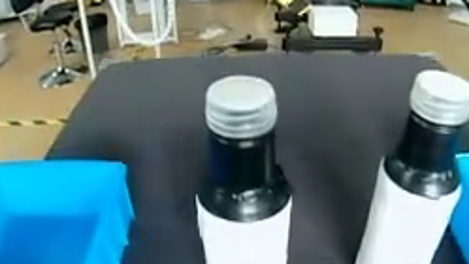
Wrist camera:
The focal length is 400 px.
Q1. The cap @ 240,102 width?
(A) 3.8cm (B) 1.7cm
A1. A

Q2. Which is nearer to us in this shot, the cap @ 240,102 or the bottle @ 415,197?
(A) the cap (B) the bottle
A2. A

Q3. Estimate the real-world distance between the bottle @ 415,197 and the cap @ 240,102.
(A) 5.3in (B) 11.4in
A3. A

